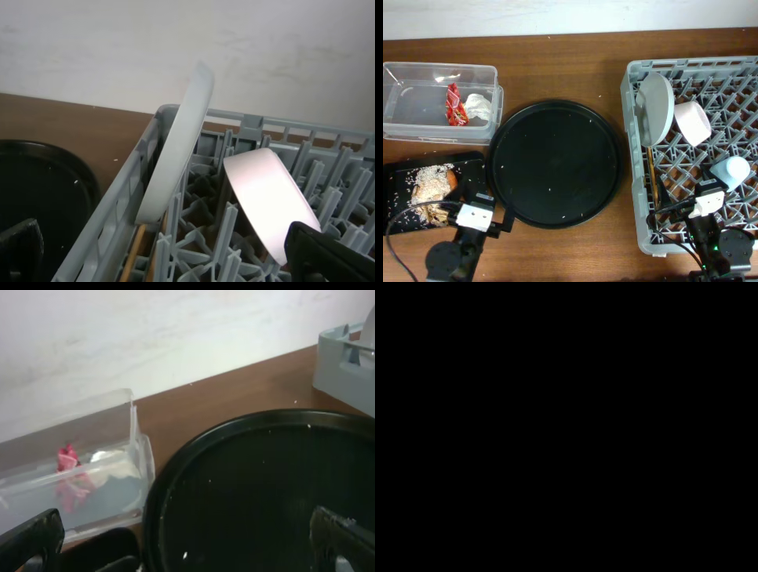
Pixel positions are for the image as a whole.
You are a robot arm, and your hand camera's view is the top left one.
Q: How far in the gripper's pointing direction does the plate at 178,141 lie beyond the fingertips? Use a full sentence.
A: To be level with the plate at 178,141, the gripper must still advance 120 mm.
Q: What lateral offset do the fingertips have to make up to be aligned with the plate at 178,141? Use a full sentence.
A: Compared with the fingertips, the plate at 178,141 sits off to the side by 14 mm to the right.
